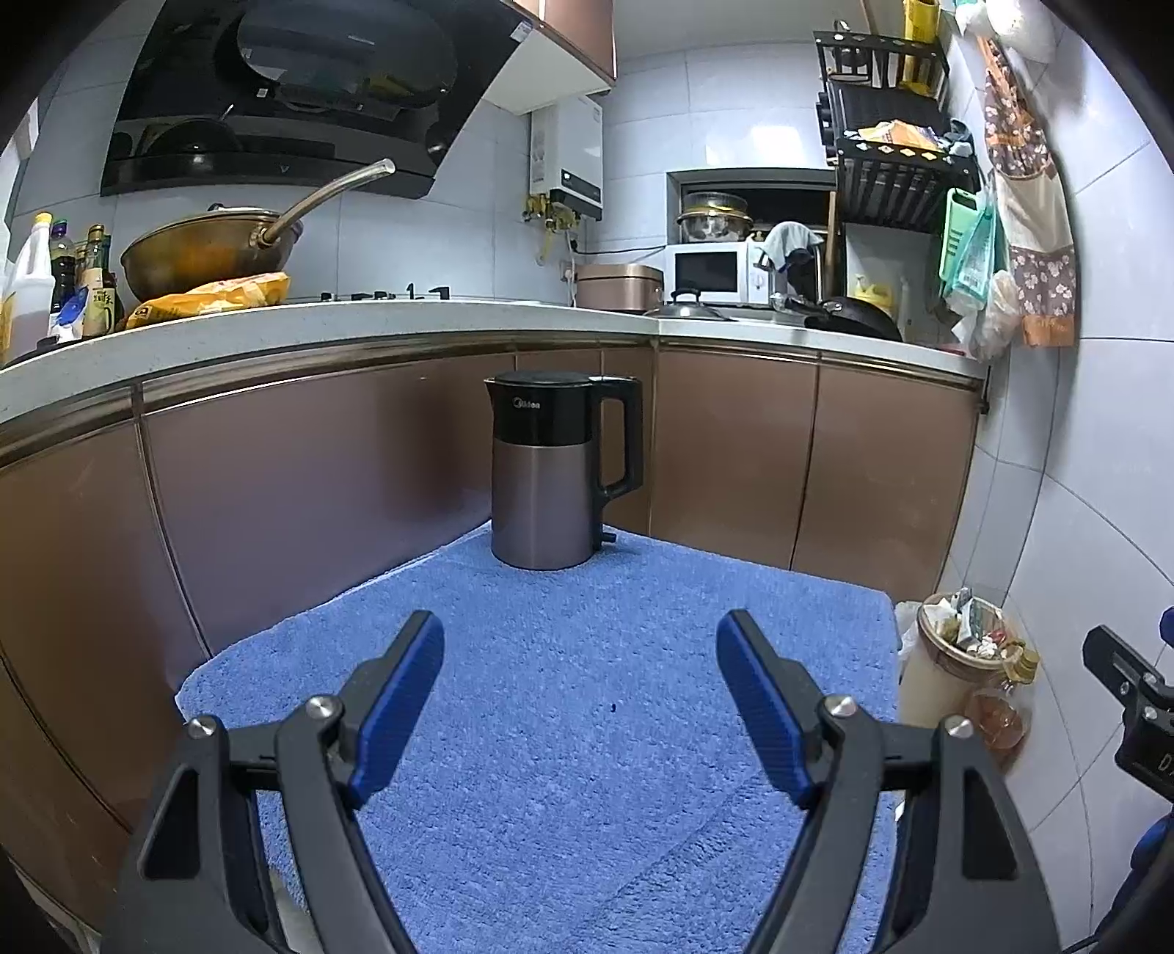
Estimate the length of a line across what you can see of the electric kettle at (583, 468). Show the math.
True span ≈ 19.6 cm
Edge pixels: (491, 472), (643, 467)
Apparent span = √((643 − 491)² + (472 − 467)²) = 152 px
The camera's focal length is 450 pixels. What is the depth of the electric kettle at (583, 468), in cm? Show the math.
Distance = focal length × true span / apparent span = 450 × 19.6 / 152 = 58.0 cm
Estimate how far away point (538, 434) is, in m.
0.528
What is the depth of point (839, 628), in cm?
42.4
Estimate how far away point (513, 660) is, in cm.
40.2
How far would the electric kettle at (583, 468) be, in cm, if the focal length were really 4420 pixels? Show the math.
Distance = focal length × true span / apparent span = 4420 × 19.6 / 152 = 569.9 cm
